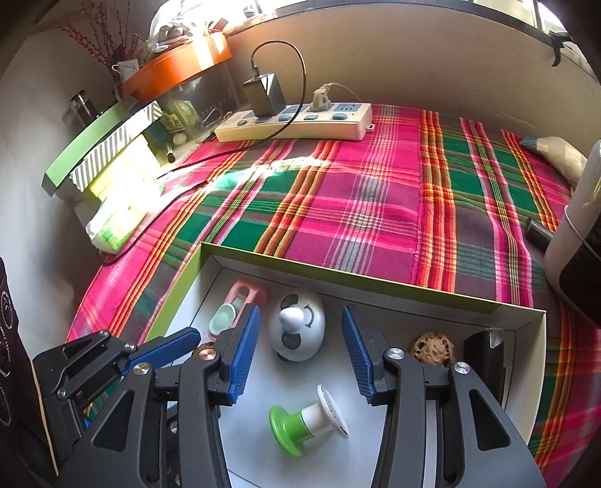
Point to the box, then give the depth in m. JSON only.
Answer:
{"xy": [338, 278], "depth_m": 0.127}

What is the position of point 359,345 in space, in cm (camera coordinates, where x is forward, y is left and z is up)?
(8.5, -2.4, -3.7)

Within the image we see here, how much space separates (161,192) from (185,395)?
1.100 feet

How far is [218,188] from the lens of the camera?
0.27m

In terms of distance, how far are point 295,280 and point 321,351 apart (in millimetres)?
49

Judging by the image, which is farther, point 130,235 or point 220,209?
point 130,235

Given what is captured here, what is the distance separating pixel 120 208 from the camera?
25.3 centimetres

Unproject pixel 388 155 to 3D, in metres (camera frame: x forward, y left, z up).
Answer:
(0.225, -0.098, 0.106)

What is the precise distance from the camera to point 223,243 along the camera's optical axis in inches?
8.10

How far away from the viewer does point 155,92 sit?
12.27 inches

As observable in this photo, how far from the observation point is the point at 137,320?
184 millimetres

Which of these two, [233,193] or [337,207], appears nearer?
[337,207]

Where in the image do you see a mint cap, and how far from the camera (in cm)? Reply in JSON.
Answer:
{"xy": [233, 312], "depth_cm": 13.8}

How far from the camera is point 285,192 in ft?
0.74

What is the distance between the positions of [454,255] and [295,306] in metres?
0.12

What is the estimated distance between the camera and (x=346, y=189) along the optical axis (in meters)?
0.21

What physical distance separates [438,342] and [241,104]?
23.63 inches

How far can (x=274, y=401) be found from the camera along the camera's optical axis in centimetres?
12.0

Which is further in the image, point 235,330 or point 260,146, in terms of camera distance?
point 260,146

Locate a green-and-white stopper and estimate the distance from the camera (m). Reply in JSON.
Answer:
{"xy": [306, 420], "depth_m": 0.090}

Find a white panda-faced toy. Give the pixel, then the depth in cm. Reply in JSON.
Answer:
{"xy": [299, 327], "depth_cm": 12.1}
